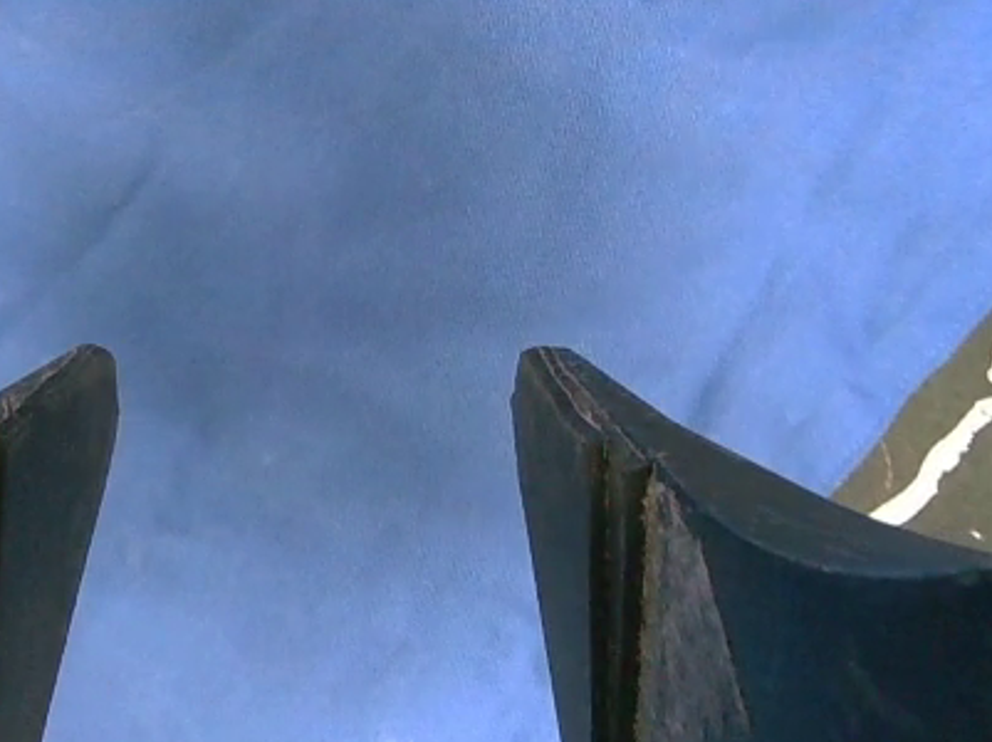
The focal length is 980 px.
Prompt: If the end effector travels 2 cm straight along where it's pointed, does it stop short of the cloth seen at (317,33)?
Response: yes

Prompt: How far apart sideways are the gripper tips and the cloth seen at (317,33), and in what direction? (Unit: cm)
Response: Maybe 0.1 cm to the right.

